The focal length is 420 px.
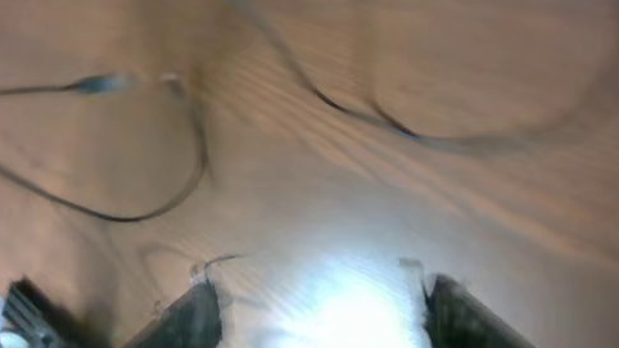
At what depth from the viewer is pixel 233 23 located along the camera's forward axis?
51.8cm

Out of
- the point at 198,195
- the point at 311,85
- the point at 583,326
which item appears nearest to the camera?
the point at 583,326

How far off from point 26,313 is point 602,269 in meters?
0.766

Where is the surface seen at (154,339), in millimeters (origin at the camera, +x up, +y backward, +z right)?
(-29, -72, -27)

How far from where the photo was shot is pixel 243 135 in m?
0.502

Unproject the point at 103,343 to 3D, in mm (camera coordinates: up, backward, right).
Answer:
(-244, -601, -297)

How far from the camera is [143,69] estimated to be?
591 millimetres

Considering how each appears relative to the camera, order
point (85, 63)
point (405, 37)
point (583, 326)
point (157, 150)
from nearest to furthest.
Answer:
point (583, 326) → point (405, 37) → point (157, 150) → point (85, 63)

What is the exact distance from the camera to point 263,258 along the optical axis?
480 mm

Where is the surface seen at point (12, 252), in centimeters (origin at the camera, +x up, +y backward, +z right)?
(-13.6, -72.2, -51.6)

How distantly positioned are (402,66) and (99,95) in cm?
46.6

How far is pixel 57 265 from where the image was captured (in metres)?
0.660

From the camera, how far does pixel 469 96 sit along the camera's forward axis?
0.384 metres

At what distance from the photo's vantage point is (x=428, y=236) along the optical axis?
1.296 feet

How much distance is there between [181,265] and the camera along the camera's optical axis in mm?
539

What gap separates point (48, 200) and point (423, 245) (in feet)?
1.987

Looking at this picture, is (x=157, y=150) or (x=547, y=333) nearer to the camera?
(x=547, y=333)

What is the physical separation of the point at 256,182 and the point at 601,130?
1.122 feet

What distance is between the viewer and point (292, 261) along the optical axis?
0.463 meters

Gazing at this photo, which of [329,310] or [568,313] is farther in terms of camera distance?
[329,310]

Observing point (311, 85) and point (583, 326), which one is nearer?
point (583, 326)

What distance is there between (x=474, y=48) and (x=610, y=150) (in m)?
0.143

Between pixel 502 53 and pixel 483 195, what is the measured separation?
0.427 ft
